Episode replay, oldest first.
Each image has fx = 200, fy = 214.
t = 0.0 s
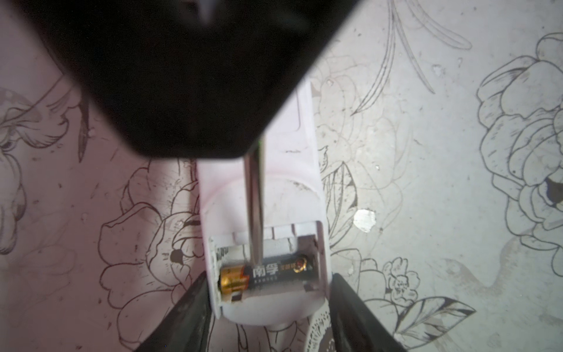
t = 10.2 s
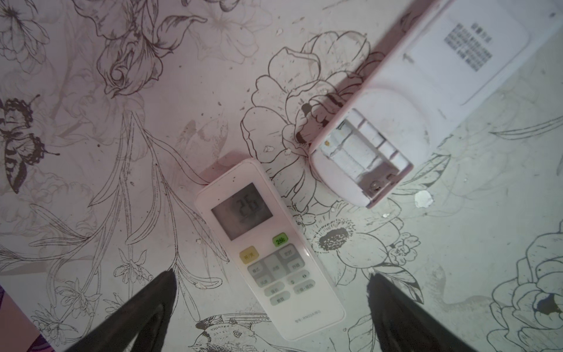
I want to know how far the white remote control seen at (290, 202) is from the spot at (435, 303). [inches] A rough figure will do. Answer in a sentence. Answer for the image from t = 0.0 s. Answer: They're about 4 inches apart.
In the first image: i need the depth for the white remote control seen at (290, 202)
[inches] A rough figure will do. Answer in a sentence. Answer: I'd say 3 inches.
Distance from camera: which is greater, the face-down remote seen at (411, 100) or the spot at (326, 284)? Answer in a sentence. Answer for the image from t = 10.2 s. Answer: The spot at (326, 284) is the farther one.
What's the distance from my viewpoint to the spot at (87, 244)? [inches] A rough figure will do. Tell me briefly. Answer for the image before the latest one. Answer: Approximately 4 inches.
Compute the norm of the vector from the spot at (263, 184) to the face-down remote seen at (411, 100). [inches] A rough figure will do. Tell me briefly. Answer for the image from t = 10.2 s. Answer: roughly 4 inches
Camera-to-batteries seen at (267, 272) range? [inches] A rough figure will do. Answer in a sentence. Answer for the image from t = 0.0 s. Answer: It's 4 inches away.
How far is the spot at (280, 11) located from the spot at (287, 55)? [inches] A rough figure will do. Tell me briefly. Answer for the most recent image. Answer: About 1 inch.
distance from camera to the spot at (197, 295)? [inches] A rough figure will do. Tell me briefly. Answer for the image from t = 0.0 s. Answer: Estimated at 3 inches.
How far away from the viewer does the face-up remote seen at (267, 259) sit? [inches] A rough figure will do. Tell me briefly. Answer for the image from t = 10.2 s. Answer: Somewhere near 6 inches.
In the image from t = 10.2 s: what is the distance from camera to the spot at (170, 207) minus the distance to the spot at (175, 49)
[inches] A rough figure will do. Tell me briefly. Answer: by 1 inch
